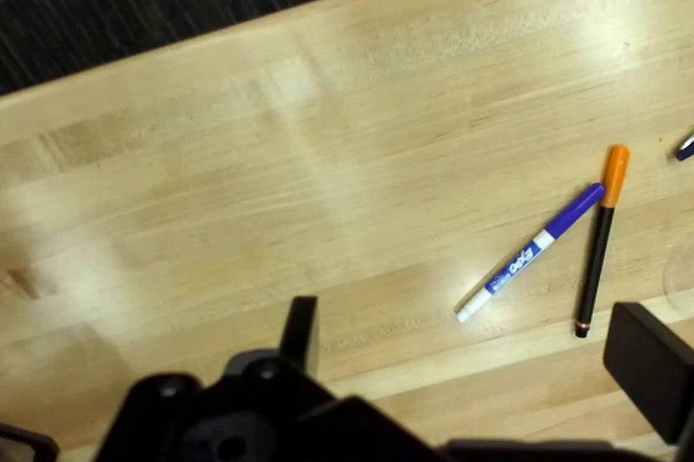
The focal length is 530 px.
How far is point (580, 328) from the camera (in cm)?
39.8
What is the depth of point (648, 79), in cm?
34.0
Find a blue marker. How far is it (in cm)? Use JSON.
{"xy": [590, 195], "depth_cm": 35.9}
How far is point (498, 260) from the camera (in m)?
0.38
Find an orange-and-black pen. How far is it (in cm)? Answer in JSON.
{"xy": [616, 167], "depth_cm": 35.4}
